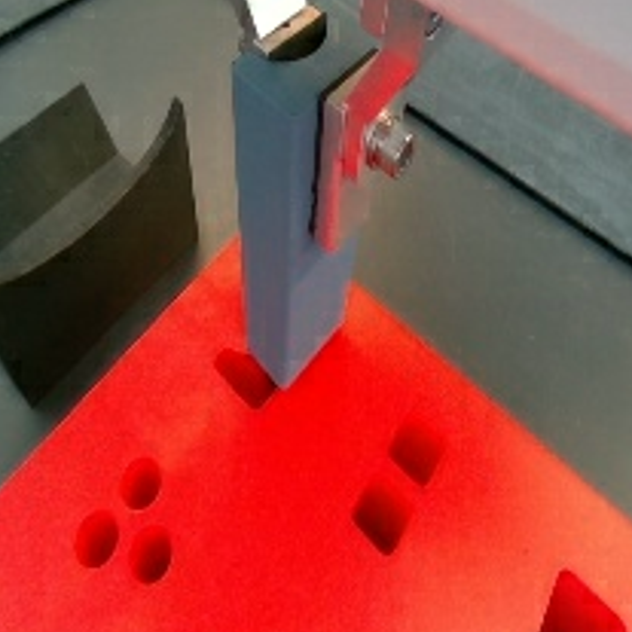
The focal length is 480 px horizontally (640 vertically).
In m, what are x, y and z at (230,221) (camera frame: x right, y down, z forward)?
(-0.054, -0.045, 0.298)

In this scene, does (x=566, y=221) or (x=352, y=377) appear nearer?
(x=352, y=377)

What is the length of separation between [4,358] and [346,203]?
0.545 ft

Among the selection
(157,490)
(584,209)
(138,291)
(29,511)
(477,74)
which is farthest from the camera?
(477,74)

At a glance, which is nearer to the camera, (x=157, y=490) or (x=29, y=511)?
(x=29, y=511)

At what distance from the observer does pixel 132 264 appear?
0.824 feet

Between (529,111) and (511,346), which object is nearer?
(511,346)

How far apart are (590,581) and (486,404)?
0.056 meters

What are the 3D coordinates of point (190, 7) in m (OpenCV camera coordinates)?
(-0.109, -0.202, 0.401)

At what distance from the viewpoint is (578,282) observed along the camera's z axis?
0.303 metres

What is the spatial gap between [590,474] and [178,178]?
0.786 ft

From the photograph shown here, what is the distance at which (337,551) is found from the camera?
0.171m

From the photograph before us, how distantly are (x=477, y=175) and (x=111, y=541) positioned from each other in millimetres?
284

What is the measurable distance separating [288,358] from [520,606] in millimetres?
102

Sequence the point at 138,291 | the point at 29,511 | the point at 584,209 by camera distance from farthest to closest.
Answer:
the point at 584,209
the point at 138,291
the point at 29,511

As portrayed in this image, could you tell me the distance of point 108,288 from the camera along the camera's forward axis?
24.3 cm

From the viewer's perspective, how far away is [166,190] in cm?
24.9

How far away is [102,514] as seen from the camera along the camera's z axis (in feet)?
0.554

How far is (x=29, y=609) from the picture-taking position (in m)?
0.152

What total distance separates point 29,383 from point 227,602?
0.444 ft

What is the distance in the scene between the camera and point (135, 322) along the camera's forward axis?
0.261m

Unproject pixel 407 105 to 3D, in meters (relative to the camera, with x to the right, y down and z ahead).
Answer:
(0.069, -0.121, 0.365)

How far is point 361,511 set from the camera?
0.646 ft
